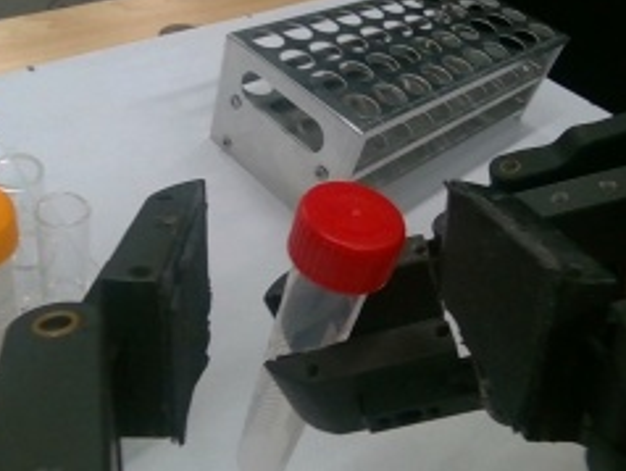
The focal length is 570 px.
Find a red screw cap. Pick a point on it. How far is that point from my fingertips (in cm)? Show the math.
Where the fingertips would meet: at (319, 251), depth ≈ 11.2 cm
Red screw cap: at (348, 227), depth ≈ 10.6 cm
Forward = object depth - fingertip depth = 10.6 - 11.2 = -0.6 cm
Right of the fingertips ≈ 0.5 cm
Down from the fingertips ≈ -0.5 cm
Straight-line distance = √(forward² + right² + down²) = √((-0.6)² + 0.5² + (-0.5)²) = 0.9 cm
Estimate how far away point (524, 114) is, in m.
0.47
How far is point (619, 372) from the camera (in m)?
0.07
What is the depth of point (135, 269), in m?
0.08
